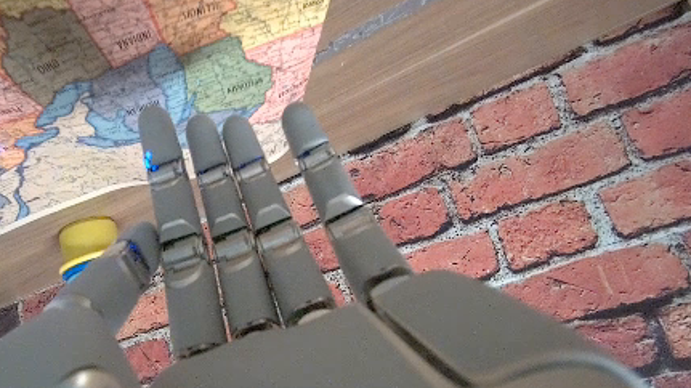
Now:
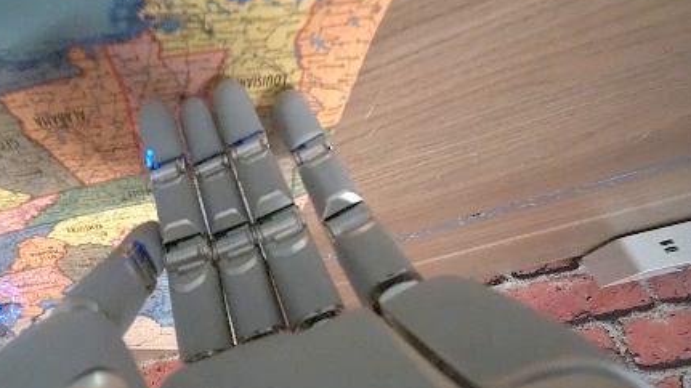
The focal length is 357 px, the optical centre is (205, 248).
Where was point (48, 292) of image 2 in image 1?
[18, 127]
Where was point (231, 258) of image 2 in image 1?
moved
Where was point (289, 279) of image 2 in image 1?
moved
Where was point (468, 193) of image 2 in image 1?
out of view
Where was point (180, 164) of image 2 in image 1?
moved
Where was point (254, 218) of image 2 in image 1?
moved
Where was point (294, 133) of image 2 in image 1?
moved
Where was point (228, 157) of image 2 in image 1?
moved
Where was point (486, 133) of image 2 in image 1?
out of view
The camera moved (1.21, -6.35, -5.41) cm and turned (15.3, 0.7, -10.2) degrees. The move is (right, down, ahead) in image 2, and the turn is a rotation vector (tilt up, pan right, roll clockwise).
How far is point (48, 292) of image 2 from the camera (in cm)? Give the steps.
In image 1: (18, 127)
Lens distortion: small, but non-square pixels can throw off triangulation
Depth ≈ 29.1 cm
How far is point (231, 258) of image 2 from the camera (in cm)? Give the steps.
In image 1: it moved, so can't triangulate
Depth ≈ 10.7 cm
